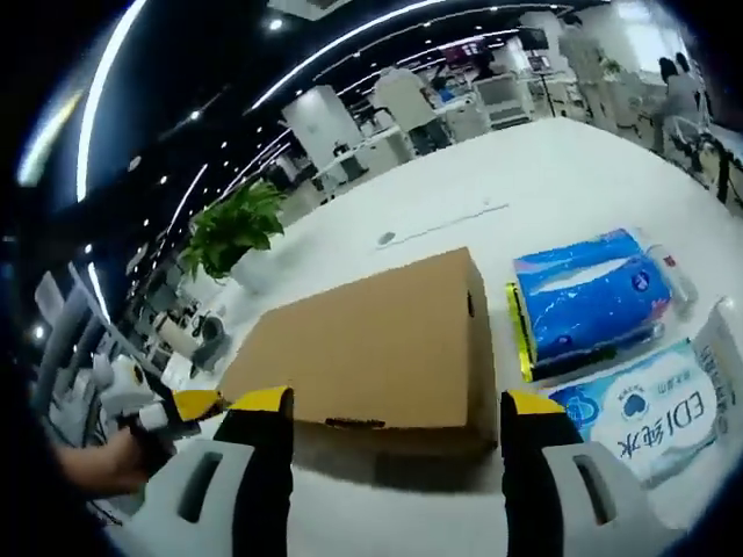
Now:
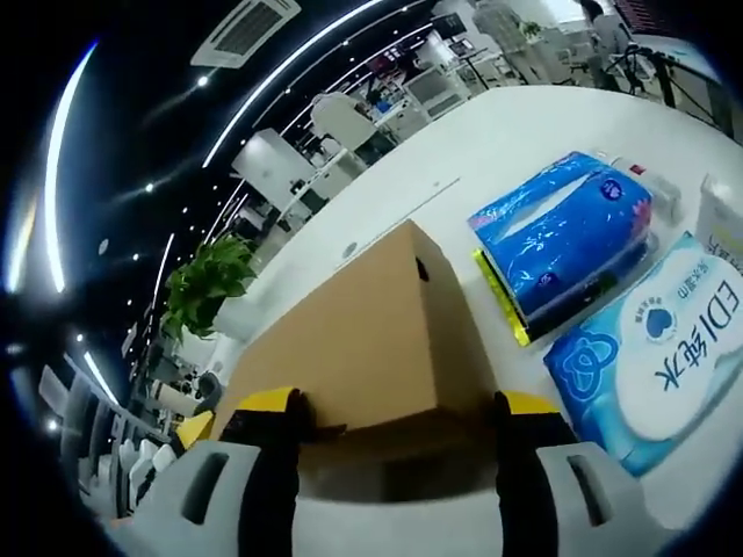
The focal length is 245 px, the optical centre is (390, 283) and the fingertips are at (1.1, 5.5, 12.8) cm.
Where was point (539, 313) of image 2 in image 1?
[548, 361]
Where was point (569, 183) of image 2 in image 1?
[607, 261]
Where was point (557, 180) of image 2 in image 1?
[599, 255]
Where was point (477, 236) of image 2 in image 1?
[517, 278]
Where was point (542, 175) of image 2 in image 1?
[587, 244]
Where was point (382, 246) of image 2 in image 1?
[433, 265]
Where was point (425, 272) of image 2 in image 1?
[472, 307]
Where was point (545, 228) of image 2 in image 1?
[576, 295]
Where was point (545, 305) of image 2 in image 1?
[554, 357]
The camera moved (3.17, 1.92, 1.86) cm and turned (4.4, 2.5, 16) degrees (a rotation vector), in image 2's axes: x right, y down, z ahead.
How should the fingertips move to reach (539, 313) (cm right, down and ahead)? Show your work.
In image 1: (548, 361)
Lens distortion: too large to triangulate
Estimated depth: about 14.3 cm
Right of the camera: about 10.0 cm
Down from the camera: about 2.0 cm
From the fingertips = (right, down, depth) - fingertips = (10.0, 2.0, 14.3) - (1.1, 5.5, 12.8) = (8.9, -3.5, 1.5) cm
Would the fingertips close on that exact spot? no
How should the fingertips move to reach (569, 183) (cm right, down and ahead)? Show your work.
In image 1: (607, 261)
Lens distortion: large, but it mostly cancels out here
Without the rotation = (607, 261) rotated by (-4.4, -2.5, -16) degrees = (575, 225)
Parallax in y = 225 - 183 = 42 px
Pixels from centre = 225 - 283 = -58 px
Depth = (focal length * move down - pixels from centre * move ahead) / parallax = (245 * 1.92 - (-58) * 1.86) / 42 = (470.4 - (-107.88)) / 42 = 578.28 / 42 = 13.8 cm
Right of the camera: about 13.6 cm
Down from the camera: about -7.6 cm
From the fingertips = (right, down, depth) - fingertips = (13.6, -7.6, 13.8) - (1.1, 5.5, 12.8) = (12.5, -13.1, 1.0) cm
Would the fingertips close on that exact spot? no
